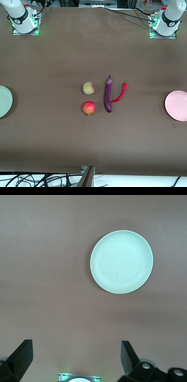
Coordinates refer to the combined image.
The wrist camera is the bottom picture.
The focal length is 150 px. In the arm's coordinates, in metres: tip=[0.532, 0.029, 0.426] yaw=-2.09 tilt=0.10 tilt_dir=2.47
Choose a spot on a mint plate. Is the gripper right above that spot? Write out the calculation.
Mint plate: at (121, 261)
Going straight down, the gripper lands at: (86, 280)
Error right in the image ≈ 0.133 m
Error up in the image ≈ 0.069 m
Image right, in the arm's axes = (cos(yaw), sin(yaw)) = (cos(-2.09), sin(-2.09)) = (-0.496, -0.868)
Image up, in the arm's axes = (-sin(yaw), cos(yaw)) = (0.868, -0.496)
Move = error right × image right + error up × image up = 0.133 × (-0.496, -0.868) + 0.069 × (0.868, -0.496) = (-0.006, -0.150) m
Goal = tip + move = (0.532, 0.029) + (-0.006, -0.150) = (0.526, -0.121) m
Distance to move = √((-0.006)² + (-0.150)²) = 0.150 m
Lined up (within 0.02 m)? 0.150 ≥ 0.02, so no
